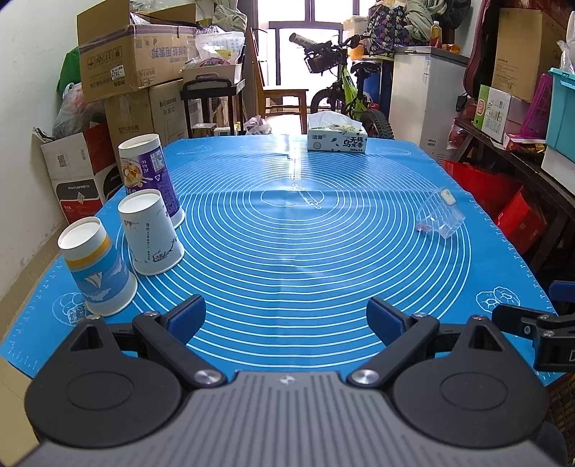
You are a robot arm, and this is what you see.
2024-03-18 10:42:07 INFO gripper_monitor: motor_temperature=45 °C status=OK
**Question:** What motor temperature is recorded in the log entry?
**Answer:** The recorded motor temperature is 45 °C.

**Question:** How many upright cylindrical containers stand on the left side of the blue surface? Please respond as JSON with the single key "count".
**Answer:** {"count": 3}

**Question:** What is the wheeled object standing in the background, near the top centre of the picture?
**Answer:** It is a bicycle.

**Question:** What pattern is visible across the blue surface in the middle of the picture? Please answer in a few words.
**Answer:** Thin, pale concentric curved lines.

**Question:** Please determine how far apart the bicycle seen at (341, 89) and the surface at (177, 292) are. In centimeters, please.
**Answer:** Close to 151.7cm.

